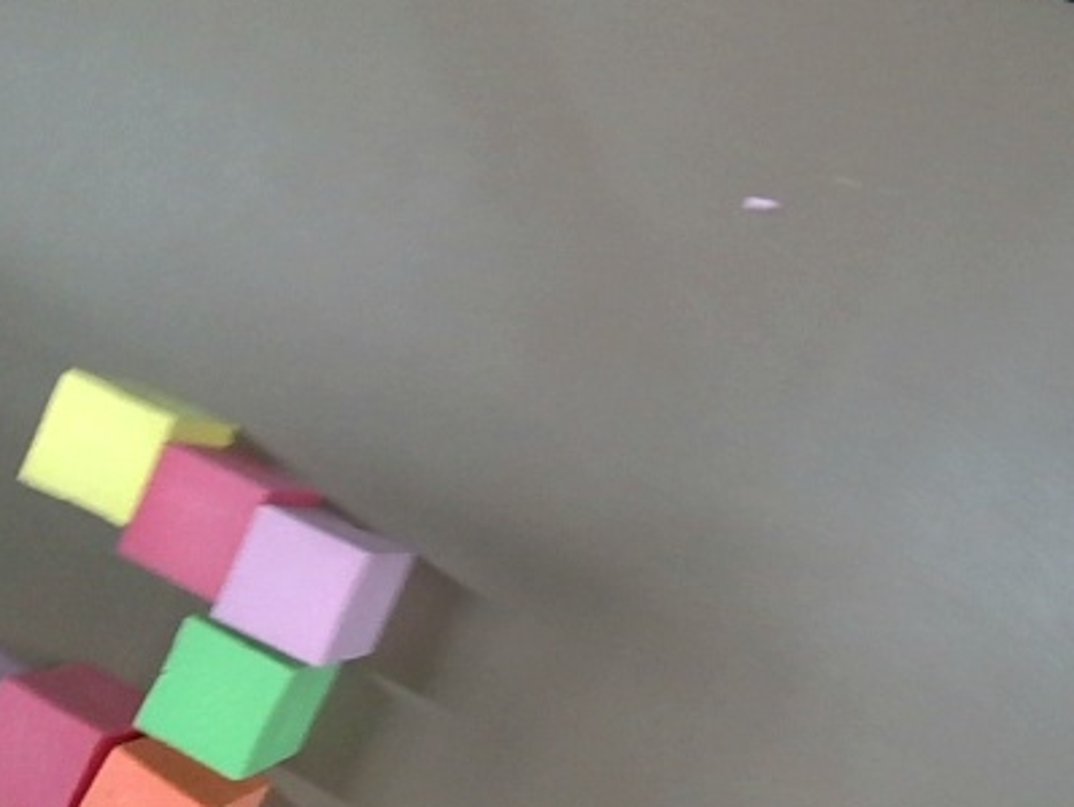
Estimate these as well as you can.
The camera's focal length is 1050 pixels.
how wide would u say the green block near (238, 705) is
approximately 3.0 in
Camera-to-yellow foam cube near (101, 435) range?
approximately 19.8 in
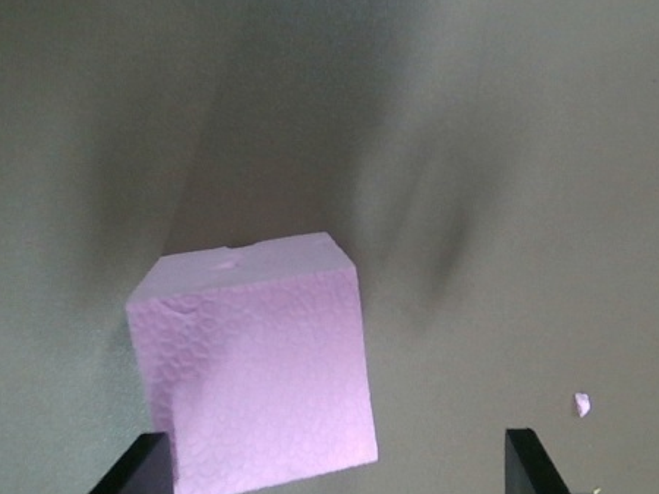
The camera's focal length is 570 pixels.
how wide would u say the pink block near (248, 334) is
approximately 2.3 in
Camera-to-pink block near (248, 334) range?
approximately 5.9 in
